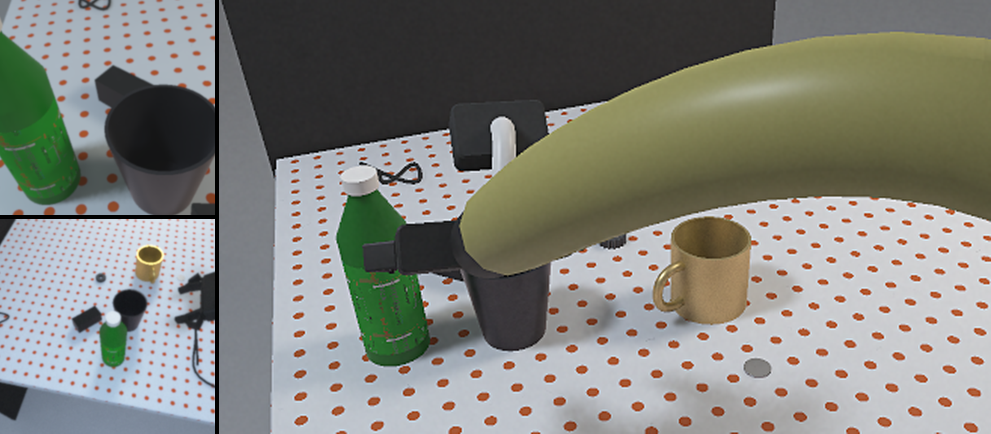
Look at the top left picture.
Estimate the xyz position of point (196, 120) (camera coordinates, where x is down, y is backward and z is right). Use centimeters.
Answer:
(1.1, -26.8, 7.6)

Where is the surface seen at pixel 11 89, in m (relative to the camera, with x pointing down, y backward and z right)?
(-0.011, -0.211, -0.063)

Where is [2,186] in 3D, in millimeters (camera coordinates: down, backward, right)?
(83, -333, -110)

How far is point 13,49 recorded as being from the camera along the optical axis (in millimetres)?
213

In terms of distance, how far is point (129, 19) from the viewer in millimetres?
523

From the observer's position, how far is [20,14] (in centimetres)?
57.7

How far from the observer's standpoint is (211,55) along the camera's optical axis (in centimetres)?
43.7

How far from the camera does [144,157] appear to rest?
0.317 meters

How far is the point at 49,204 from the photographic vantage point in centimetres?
31.0

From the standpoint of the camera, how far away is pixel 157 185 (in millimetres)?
225

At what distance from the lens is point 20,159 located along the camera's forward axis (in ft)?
0.826

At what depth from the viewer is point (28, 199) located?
0.317 m
